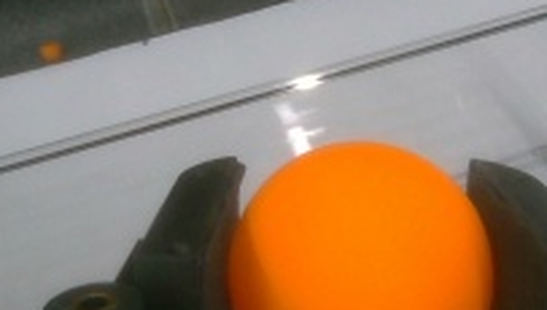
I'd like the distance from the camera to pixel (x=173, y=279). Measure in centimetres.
Its depth is about 7.0 cm.
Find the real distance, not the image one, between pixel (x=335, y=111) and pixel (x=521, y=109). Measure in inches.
approx 2.9 in
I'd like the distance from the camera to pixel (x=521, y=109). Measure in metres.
It's roughly 0.225 m from the lens.
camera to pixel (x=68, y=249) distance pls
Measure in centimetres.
Approximately 20.2 cm.
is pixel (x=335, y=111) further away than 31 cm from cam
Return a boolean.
False
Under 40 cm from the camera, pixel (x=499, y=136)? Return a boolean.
True
